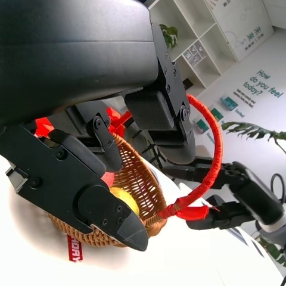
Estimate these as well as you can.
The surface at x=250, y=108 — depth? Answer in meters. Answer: around 3.219 meters
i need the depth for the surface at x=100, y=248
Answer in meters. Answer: around 0.319 meters
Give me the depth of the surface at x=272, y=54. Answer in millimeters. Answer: around 3397 millimeters
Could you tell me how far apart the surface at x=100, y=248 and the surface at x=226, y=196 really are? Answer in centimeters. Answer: around 269.2 centimeters
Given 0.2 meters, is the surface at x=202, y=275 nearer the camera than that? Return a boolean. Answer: false
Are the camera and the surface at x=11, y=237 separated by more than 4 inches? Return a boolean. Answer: true
